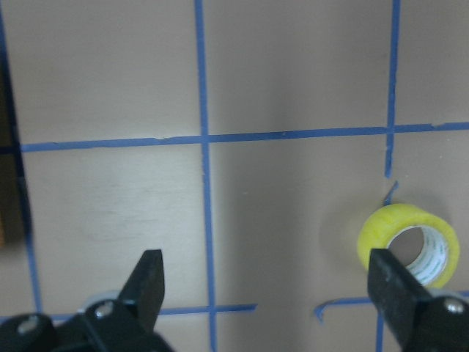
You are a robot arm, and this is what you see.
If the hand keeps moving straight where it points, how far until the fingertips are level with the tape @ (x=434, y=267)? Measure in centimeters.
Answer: 26.9 cm
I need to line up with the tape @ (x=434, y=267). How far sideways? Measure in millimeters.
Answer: Right 235 mm
